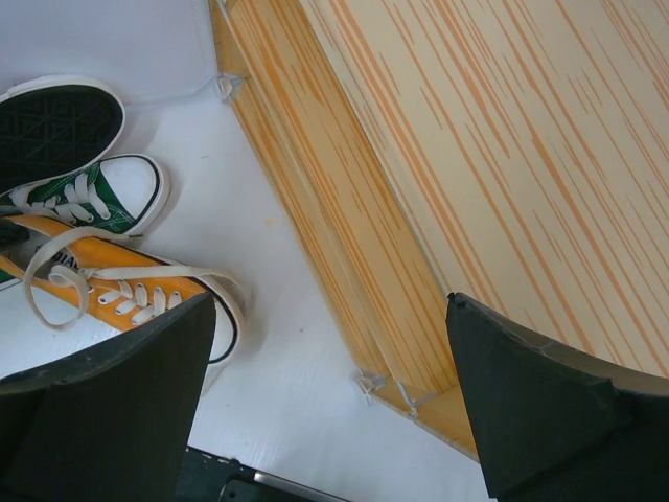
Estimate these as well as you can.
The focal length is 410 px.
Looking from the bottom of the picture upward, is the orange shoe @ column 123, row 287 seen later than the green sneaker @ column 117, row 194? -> No
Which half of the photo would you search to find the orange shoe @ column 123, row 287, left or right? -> Left
